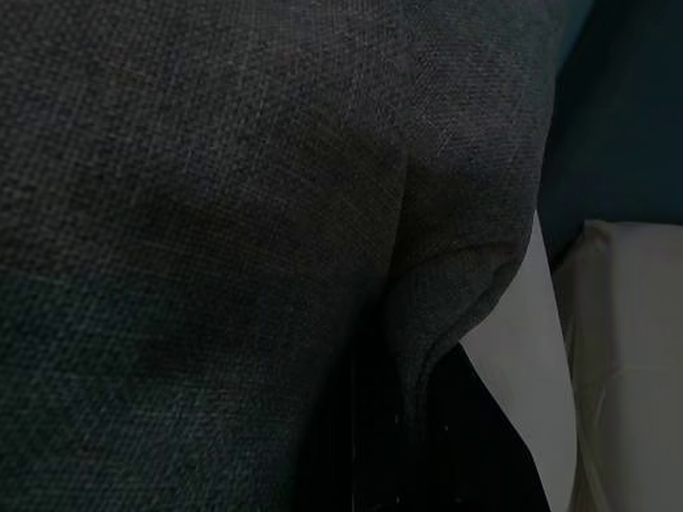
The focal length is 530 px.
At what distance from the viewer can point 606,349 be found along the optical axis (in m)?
0.46

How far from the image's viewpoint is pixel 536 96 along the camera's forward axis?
7.7 cm

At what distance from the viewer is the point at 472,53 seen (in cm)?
7.2

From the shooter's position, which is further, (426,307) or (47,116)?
(426,307)

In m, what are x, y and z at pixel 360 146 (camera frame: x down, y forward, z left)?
(-0.013, 0.065, -0.002)

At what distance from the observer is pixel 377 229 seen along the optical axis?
72mm

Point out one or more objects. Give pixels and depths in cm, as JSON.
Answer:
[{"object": "grey fabric", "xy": [197, 222], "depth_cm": 5.8}]

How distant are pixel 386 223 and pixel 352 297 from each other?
0.45 inches

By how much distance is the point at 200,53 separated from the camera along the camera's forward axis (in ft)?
0.19

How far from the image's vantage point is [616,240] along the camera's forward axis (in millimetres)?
521

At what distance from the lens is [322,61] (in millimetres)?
62

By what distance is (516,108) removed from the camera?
7.4 centimetres

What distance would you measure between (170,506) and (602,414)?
455 mm

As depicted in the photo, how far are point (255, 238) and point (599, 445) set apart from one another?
0.45m

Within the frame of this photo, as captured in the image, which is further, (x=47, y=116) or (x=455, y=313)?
(x=455, y=313)

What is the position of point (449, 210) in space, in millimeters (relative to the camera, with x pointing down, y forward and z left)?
(-6, 75, -15)

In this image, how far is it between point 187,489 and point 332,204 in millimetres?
37
